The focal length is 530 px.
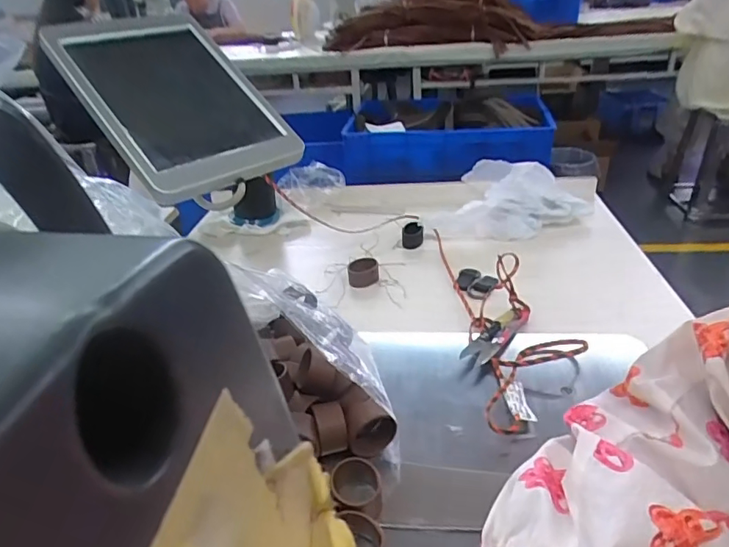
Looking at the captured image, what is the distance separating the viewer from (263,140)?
47.1 centimetres

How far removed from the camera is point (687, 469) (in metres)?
0.23

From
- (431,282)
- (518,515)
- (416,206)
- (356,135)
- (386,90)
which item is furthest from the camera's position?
(386,90)

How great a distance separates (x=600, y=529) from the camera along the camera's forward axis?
7.99 inches

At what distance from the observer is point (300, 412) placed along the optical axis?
0.34m

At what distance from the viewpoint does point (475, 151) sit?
2012 millimetres

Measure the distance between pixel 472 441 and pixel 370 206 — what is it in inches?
16.44

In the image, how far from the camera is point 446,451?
35.0 centimetres

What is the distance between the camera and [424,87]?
7.632 feet

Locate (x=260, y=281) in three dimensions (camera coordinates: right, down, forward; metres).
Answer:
(-0.084, 0.007, 0.427)

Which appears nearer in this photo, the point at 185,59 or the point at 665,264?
the point at 185,59

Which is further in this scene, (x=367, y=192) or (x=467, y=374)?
(x=367, y=192)

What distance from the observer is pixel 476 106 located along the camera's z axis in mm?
2189

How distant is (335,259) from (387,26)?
6.300 feet

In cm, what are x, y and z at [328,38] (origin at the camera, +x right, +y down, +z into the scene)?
(-17.0, -109.9, 246.6)

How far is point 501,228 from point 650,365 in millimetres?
358

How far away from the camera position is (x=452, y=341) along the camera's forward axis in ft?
1.47

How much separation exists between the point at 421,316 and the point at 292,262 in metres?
0.20

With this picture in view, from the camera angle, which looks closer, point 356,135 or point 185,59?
point 185,59

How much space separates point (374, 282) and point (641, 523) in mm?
367

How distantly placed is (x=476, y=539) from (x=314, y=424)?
4.53 inches

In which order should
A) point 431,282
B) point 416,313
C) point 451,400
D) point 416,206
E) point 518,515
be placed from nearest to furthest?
1. point 518,515
2. point 451,400
3. point 416,313
4. point 431,282
5. point 416,206

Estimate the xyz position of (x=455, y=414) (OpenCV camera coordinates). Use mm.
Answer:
(65, 101, 377)
